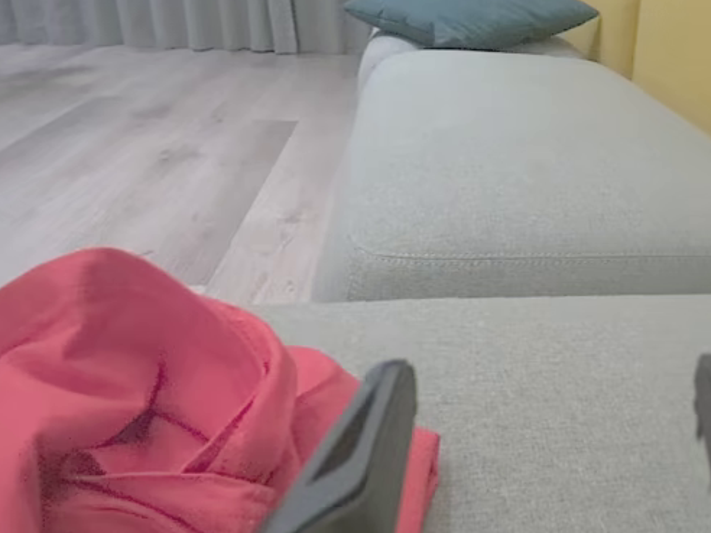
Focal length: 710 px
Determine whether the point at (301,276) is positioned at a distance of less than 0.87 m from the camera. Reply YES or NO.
NO.
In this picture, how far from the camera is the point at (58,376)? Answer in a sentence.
It's 0.229 m away.
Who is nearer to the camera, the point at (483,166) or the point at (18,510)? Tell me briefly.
Closer: the point at (18,510)
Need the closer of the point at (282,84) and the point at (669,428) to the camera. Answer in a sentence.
The closer one is the point at (669,428).
